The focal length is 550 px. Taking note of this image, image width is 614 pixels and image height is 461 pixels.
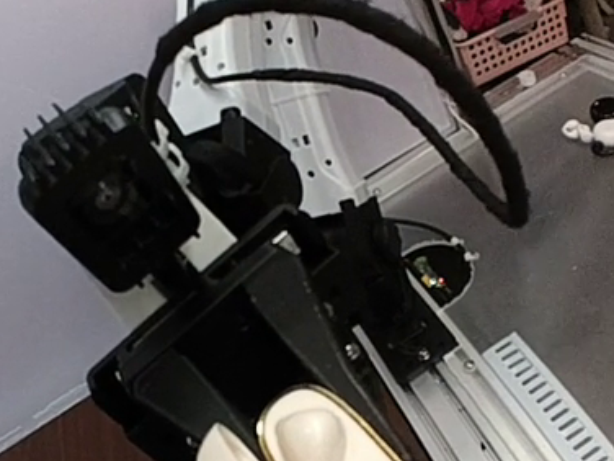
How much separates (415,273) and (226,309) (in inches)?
17.49

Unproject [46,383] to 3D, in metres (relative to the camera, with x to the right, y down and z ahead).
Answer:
(-0.382, 0.220, 0.721)

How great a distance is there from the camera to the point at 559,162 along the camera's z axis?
2.018 ft

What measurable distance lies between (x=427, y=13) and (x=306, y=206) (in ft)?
1.102

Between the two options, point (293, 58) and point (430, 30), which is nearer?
point (293, 58)

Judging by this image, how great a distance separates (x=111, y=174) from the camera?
131 millimetres

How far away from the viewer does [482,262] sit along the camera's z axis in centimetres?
56.1

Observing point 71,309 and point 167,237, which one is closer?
point 167,237

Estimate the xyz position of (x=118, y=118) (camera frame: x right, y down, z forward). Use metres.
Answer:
(-0.045, -0.028, 0.126)

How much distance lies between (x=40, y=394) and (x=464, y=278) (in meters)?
0.619

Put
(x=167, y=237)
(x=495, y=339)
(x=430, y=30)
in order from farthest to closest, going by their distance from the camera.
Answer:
(x=430, y=30) → (x=495, y=339) → (x=167, y=237)

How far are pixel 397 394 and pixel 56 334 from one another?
47.5 centimetres

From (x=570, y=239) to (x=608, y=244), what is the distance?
41mm

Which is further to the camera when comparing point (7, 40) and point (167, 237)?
point (7, 40)

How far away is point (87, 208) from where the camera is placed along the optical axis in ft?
0.428

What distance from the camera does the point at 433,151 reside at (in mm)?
738

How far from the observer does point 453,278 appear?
0.562m

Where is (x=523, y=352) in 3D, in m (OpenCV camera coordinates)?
(0.198, 0.104, 0.465)

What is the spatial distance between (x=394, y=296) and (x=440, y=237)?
12.7 cm

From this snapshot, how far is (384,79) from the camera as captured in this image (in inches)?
27.15

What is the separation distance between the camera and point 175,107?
344mm

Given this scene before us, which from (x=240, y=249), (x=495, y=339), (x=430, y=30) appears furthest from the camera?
(x=430, y=30)

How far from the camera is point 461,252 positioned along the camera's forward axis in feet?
1.902
